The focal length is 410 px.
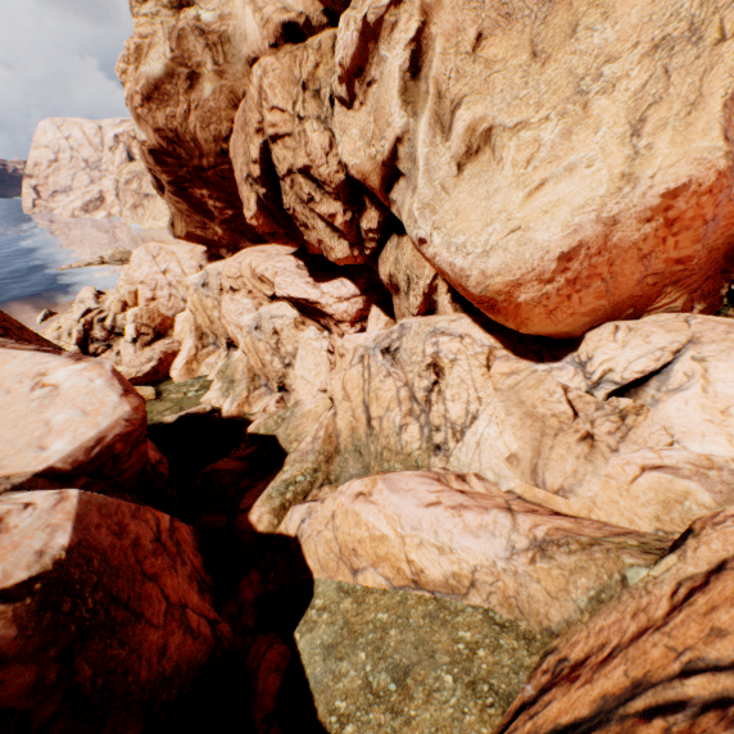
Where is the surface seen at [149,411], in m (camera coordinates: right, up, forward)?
(-16.79, -3.47, 31.94)

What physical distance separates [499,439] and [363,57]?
13454 mm

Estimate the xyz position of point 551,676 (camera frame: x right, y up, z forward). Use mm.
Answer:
(3318, -5575, 7190)

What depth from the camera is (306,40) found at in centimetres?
1906

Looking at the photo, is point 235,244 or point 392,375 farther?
point 235,244

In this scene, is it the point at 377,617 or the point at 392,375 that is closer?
the point at 377,617

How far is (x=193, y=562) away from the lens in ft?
42.7

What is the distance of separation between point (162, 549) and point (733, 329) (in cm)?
1738

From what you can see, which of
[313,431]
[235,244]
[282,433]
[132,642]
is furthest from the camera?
[235,244]

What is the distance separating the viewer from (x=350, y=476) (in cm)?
1746

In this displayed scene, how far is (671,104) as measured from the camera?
11.5m

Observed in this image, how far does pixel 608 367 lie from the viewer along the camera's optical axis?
1297 cm

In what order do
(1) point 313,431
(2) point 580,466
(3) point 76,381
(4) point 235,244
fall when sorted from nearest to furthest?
(2) point 580,466, (3) point 76,381, (1) point 313,431, (4) point 235,244

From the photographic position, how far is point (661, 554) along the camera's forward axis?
24.0 feet

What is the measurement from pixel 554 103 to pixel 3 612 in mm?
17713

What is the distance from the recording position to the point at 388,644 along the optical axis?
996 cm

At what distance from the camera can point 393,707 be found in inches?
342

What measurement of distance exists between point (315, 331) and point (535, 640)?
2145 cm

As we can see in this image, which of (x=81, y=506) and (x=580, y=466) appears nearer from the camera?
(x=81, y=506)

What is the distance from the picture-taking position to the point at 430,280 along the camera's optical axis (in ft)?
56.4

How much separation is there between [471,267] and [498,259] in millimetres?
755

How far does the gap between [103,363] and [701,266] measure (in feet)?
67.4

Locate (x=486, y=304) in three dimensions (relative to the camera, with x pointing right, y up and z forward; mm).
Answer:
(3633, 1860, 12379)
